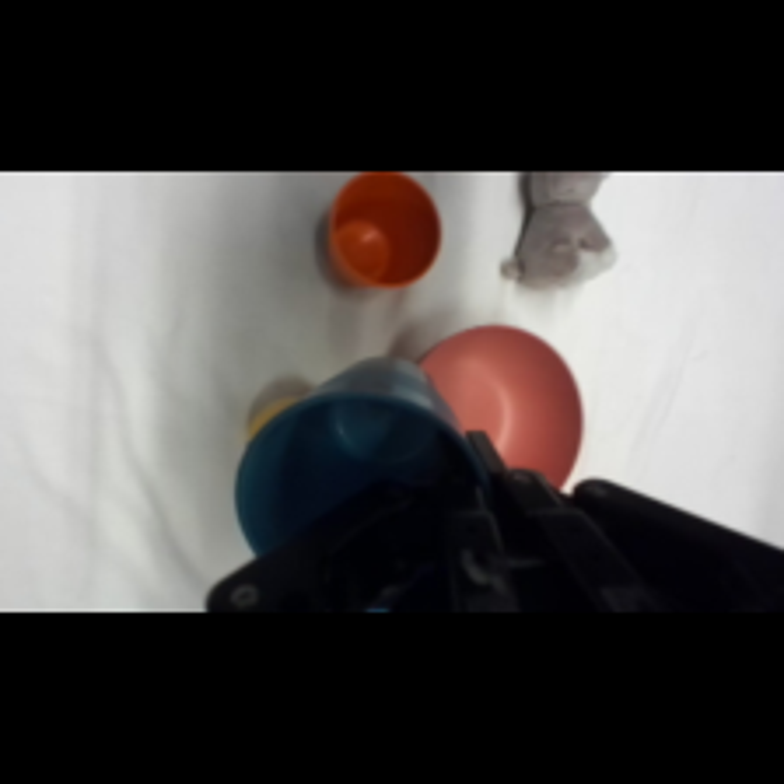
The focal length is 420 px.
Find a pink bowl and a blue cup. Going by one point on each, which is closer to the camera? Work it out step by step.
Pink bowl: pixel (502, 383), depth ≈ 41.3 cm
Blue cup: pixel (383, 421), depth ≈ 19.7 cm
Depths: 19.7 < 41.3
Closer: blue cup
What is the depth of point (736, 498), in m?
0.535
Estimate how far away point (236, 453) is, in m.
0.356
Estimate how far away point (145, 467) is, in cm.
33.7
